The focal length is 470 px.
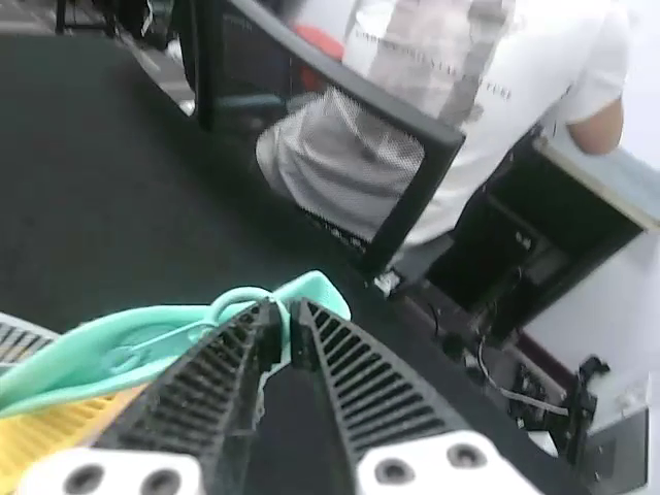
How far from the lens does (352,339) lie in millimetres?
113

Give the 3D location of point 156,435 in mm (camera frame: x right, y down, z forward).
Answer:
(-29, 34, 83)

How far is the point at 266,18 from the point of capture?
526mm

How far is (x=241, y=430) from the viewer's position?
9.6cm

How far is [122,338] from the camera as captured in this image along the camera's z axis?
0.142 metres

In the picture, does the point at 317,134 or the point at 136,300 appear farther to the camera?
the point at 317,134

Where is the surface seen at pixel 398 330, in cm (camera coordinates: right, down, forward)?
(7.9, 9.7, 50.0)

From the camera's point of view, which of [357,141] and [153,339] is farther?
[357,141]

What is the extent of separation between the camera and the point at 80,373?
0.142 metres

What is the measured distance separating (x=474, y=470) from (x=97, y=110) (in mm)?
579

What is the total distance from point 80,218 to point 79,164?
0.252 feet

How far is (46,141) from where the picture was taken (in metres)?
0.474

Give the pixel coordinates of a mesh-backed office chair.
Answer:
(340, 156)

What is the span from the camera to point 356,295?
50.9 centimetres

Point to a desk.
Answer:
[603, 170]

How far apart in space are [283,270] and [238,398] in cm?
39.4

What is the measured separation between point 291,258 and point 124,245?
0.548 ft

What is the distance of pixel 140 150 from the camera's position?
0.527m

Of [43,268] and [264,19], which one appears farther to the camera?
[264,19]
